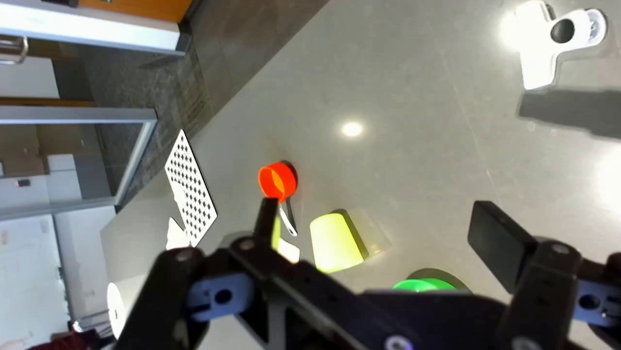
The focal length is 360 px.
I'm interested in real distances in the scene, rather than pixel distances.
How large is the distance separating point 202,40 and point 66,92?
2.693m

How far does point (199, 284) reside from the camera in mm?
103

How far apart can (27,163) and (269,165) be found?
4.222 metres

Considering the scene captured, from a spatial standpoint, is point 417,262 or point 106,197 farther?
point 106,197

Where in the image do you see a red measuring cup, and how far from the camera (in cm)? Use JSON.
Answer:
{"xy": [278, 180], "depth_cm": 68.2}

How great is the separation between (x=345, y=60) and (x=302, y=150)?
185mm

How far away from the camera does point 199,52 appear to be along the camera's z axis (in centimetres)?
236.0

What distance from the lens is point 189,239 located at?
1.037 meters

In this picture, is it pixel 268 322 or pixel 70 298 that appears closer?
pixel 268 322

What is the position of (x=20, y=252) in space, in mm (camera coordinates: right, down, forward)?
(-3068, 813, 3764)

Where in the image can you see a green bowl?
[424,286]

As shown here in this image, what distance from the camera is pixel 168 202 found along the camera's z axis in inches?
43.35

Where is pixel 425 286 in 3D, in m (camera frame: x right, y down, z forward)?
(0.156, 0.151, 0.485)

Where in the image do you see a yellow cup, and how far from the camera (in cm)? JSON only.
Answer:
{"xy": [335, 242], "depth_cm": 56.8}

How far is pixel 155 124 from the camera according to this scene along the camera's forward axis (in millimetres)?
3056

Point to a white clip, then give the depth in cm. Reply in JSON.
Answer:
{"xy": [538, 43], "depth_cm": 37.0}

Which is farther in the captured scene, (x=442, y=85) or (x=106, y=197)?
(x=106, y=197)

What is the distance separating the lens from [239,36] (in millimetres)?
2016

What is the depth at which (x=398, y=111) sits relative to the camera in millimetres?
516

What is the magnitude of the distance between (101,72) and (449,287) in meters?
4.448

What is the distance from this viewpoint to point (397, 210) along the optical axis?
1.765 ft
